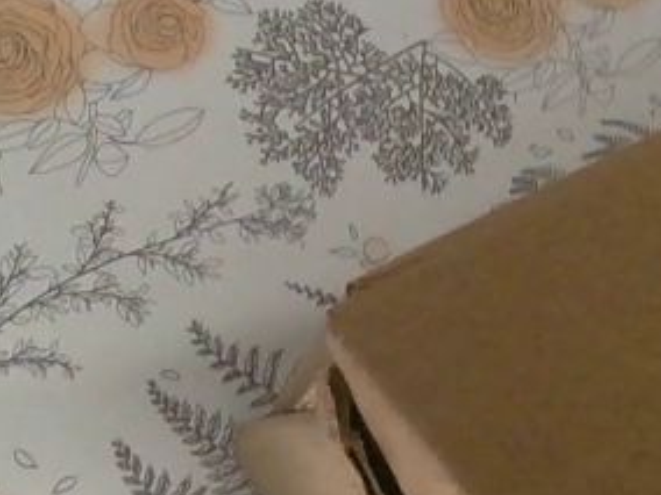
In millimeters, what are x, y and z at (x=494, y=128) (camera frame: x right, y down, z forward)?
(50, -36, 279)

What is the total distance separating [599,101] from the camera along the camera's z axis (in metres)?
0.287

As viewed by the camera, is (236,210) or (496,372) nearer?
(496,372)

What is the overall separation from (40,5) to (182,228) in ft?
0.249

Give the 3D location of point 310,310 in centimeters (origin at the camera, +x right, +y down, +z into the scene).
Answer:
(-0.5, 1.8, 25.7)

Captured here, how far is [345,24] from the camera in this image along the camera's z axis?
0.912 ft

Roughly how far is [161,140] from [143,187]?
0.57 inches

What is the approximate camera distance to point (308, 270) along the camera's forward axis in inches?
10.21

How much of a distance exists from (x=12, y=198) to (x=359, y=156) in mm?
98

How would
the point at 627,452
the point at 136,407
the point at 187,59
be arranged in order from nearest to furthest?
the point at 627,452, the point at 136,407, the point at 187,59

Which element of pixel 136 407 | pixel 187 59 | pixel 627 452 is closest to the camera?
pixel 627 452

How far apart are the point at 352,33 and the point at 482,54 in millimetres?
41

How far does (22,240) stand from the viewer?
0.816ft

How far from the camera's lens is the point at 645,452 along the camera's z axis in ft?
0.283

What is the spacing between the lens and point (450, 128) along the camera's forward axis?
0.276 metres

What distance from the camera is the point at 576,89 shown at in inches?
11.27

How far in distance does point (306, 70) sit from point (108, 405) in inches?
4.41

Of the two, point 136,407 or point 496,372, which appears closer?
point 496,372

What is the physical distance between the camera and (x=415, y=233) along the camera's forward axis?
0.267 m

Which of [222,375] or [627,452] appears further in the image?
[222,375]

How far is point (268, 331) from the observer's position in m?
0.254

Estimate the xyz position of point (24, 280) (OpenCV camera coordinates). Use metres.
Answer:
(-0.082, 0.009, 0.247)

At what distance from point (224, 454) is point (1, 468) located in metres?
0.057
